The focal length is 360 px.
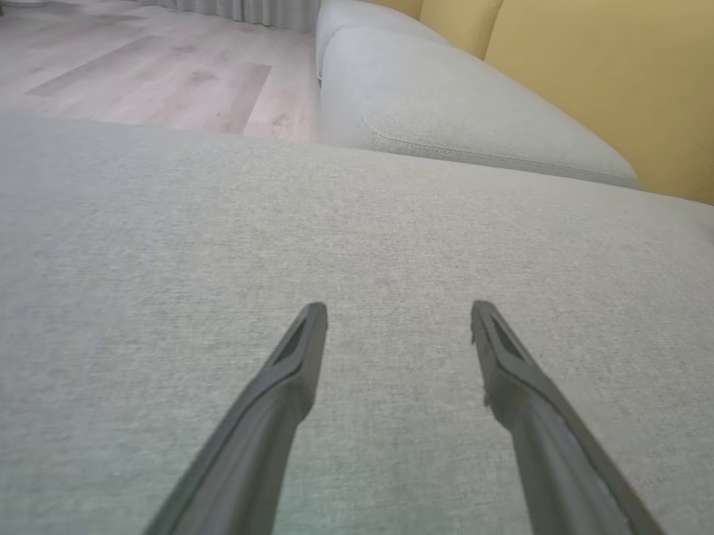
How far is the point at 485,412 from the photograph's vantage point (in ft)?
0.48

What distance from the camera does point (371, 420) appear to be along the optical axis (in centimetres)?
13.9

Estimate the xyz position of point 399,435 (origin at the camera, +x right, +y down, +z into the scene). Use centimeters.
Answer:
(1.6, 6.5, 13.6)

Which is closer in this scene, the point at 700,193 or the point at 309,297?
the point at 309,297

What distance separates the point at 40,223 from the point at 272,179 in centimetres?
13.3

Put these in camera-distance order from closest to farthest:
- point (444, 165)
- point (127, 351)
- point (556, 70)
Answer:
point (127, 351) → point (444, 165) → point (556, 70)

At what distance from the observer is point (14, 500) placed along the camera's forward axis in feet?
0.36

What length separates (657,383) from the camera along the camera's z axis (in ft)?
0.55

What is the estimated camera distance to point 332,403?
0.468ft

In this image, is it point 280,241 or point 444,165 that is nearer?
point 280,241

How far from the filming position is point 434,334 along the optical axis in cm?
17.4

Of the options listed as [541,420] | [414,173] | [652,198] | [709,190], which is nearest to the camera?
[541,420]

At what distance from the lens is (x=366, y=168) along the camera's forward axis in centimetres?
31.8

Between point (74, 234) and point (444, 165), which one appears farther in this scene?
point (444, 165)

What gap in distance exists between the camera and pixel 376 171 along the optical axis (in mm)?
315

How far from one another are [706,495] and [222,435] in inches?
7.71

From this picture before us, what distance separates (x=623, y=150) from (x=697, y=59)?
0.19 metres

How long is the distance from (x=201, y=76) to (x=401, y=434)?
77.48 inches

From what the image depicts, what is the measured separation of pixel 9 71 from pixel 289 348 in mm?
2011

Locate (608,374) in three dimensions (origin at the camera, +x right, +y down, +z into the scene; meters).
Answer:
(0.127, 0.054, 0.167)

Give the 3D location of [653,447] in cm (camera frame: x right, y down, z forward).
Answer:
(13.2, 8.1, 14.2)

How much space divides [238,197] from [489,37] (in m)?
1.59

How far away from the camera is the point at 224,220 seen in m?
0.22
